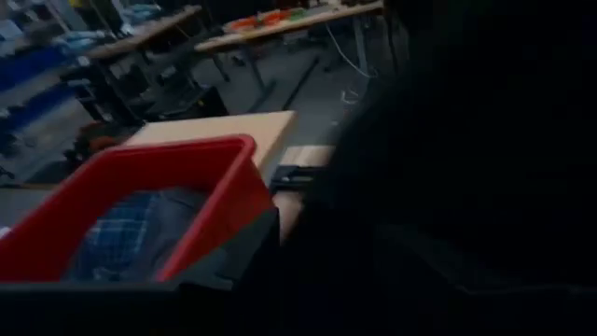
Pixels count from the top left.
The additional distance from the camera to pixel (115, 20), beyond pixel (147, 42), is 0.5 meters.
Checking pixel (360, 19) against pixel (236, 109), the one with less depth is pixel (360, 19).
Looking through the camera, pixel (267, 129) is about 1.0 meters away.
